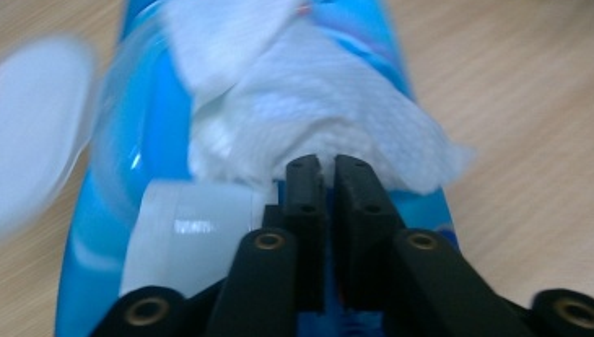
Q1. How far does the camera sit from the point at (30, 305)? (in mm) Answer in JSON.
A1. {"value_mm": 177}

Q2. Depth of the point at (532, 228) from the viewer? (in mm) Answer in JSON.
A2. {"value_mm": 144}

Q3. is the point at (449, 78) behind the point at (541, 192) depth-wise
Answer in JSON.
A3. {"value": true}

